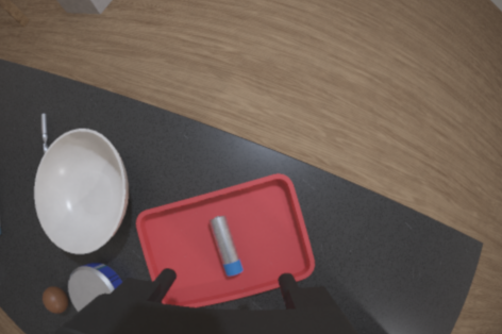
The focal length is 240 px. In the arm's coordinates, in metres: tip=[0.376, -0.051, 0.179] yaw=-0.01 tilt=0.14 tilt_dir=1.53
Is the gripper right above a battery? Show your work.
Battery: at (226, 245)
Spot straight below the gripper: (232, 251)
Offset right in the image ≈ -0.007 m
Offset up in the image ≈ 0.007 m
Image right, in the arm's axes = (cos(yaw), sin(yaw)) = (cos(-0.01), sin(-0.01)) = (1.000, -0.010)
Image up, in the arm's axes = (-sin(yaw), cos(yaw)) = (0.010, 1.000)
Move = offset right * image right + offset up * image up = -0.007 * (1.000, -0.010) + 0.007 * (0.010, 1.000) = (-0.007, 0.007) m
New position = tip + move = (0.376, -0.051) + (-0.007, 0.007) = (0.369, -0.044) m
Length of the move = sqrt((-0.007)^2 + 0.007^2) = 0.010 m
Lined up (within 0.02 m)? 0.010 < 0.02, so yes
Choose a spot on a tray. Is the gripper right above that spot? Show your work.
Tray: at (252, 233)
Spot straight below the gripper: (232, 251)
Offset right in the image ≈ 0.024 m
Offset up in the image ≈ 0.019 m
Image right, in the arm's axes = (cos(yaw), sin(yaw)) = (cos(-0.01), sin(-0.01)) = (1.000, -0.010)
Image up, in the arm's axes = (-sin(yaw), cos(yaw)) = (0.010, 1.000)
Move = offset right * image right + offset up * image up = 0.024 * (1.000, -0.010) + 0.019 * (0.010, 1.000) = (0.024, 0.019) m
New position = tip + move = (0.376, -0.051) + (0.024, 0.019) = (0.400, -0.032) m
Length of the move = sqrt(0.024^2 + 0.019^2) = 0.031 m
Lined up (within 0.02 m)? 0.031 >= 0.02, so no
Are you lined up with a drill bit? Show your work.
Drill bit: at (45, 131)
Spot straight below the gripper: (232, 251)
Offset right in the image ≈ -0.319 m
Offset up in the image ≈ 0.153 m
Image right, in the arm's axes = (cos(yaw), sin(yaw)) = (cos(-0.01), sin(-0.01)) = (1.000, -0.010)
Image up, in the arm's axes = (-sin(yaw), cos(yaw)) = (0.010, 1.000)
Move = offset right * image right + offset up * image up = -0.319 * (1.000, -0.010) + 0.153 * (0.010, 1.000) = (-0.317, 0.156) m
New position = tip + move = (0.376, -0.051) + (-0.317, 0.156) = (0.059, 0.105) m
Length of the move = sqrt((-0.317)^2 + 0.156^2) = 0.353 m
Lined up (within 0.02 m)? 0.353 >= 0.02, so no
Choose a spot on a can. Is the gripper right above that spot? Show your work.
Can: at (91, 283)
Spot straight below the gripper: (232, 251)
Offset right in the image ≈ -0.179 m
Offset up in the image ≈ -0.060 m
Image right, in the arm's axes = (cos(yaw), sin(yaw)) = (cos(-0.01), sin(-0.01)) = (1.000, -0.010)
Image up, in the arm's axes = (-sin(yaw), cos(yaw)) = (0.010, 1.000)
Move = offset right * image right + offset up * image up = -0.179 * (1.000, -0.010) + (-0.060) * (0.010, 1.000) = (-0.180, -0.058) m
New position = tip + move = (0.376, -0.051) + (-0.180, -0.058) = (0.196, -0.109) m
Length of the move = sqrt((-0.180)^2 + (-0.058)^2) = 0.189 m
Lined up (within 0.02 m)? 0.189 >= 0.02, so no
